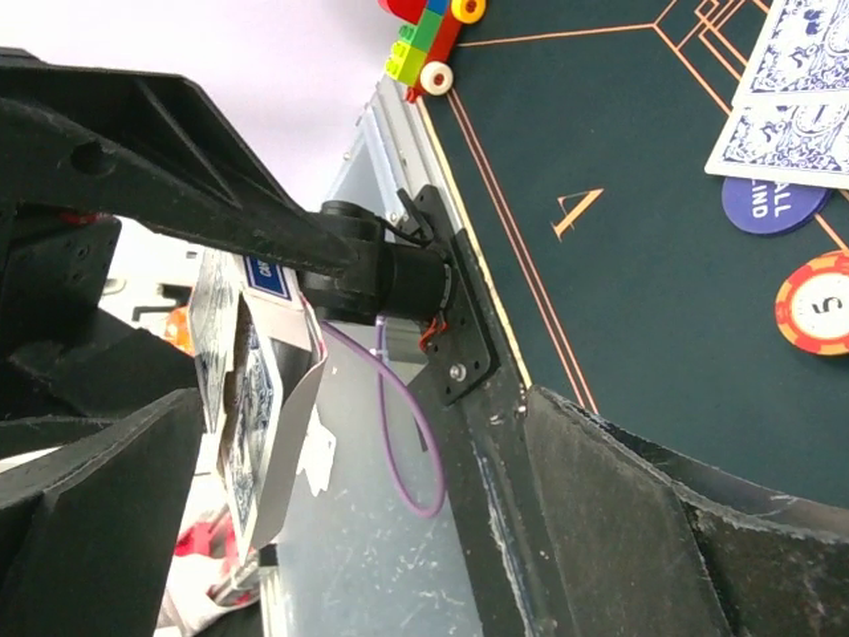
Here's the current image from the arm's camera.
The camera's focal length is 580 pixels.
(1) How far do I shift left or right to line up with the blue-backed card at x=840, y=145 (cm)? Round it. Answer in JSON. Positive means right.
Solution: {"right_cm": 20}
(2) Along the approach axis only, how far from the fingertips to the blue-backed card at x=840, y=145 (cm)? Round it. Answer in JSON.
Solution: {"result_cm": 14}
